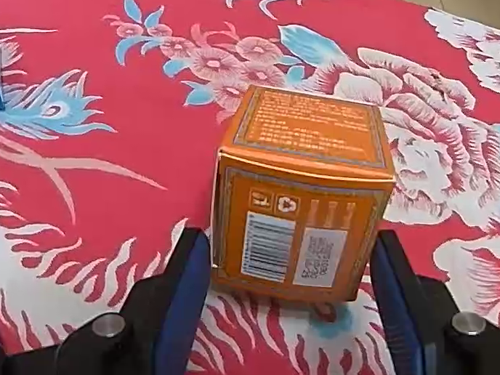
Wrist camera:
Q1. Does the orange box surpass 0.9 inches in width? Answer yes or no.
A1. yes

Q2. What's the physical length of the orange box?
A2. close to 2 inches

